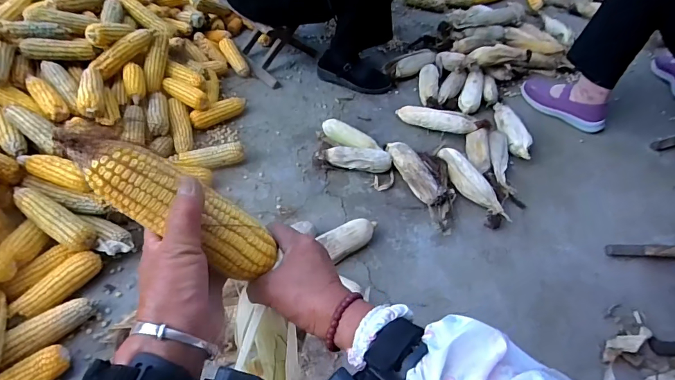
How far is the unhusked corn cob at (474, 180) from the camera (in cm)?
94.7
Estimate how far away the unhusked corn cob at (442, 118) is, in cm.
109.7
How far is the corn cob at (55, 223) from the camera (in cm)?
76.2
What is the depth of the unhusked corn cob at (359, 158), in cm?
98.8
